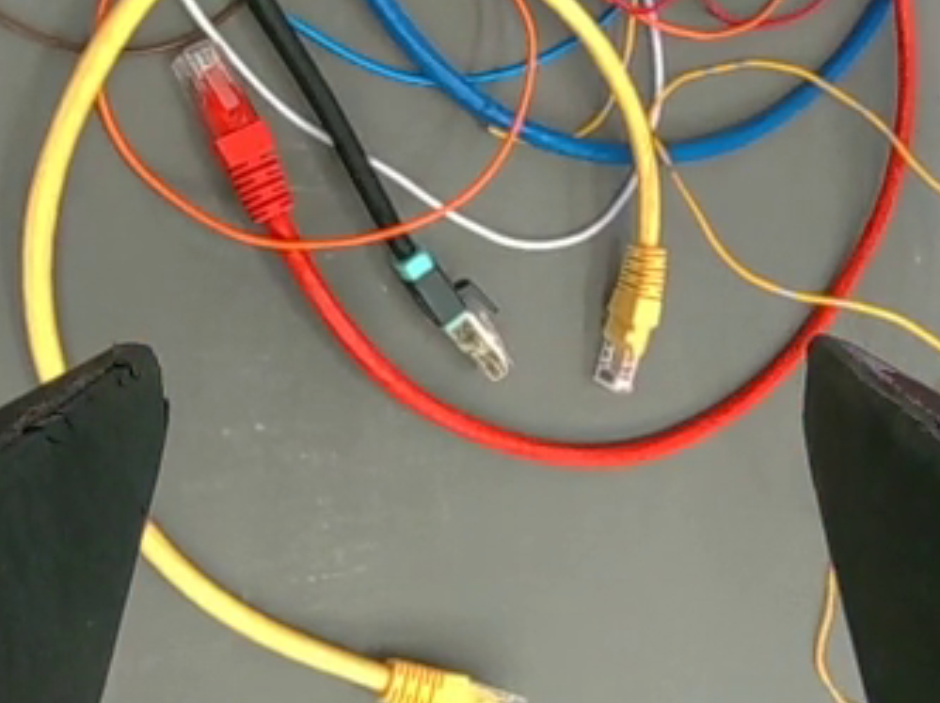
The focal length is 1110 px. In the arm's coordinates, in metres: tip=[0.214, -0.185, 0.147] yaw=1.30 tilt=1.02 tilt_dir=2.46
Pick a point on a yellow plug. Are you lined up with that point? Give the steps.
Yellow plug: at (436, 695)
Spot straight below the gripper: (183, 318)
Gap right in the image ≈ 0.064 m
Gap up in the image ≈ -0.100 m
Image right, in the arm's axes = (cos(yaw), sin(yaw)) = (cos(1.30), sin(1.30)) = (0.267, 0.964)
Image up, in the arm's axes = (-sin(yaw), cos(yaw)) = (-0.964, 0.267)
Move = gap right · image right + gap up · image up = 0.064 · (0.267, 0.964) + (-0.100) · (-0.964, 0.267) = (0.113, 0.035) m
Target = tip + move = (0.214, -0.185) + (0.113, 0.035) = (0.327, -0.150) m
Distance to move = √(0.113² + 0.035²) = 0.118 m
Lined up (within 0.02 m)? 0.118 ≥ 0.02, so no
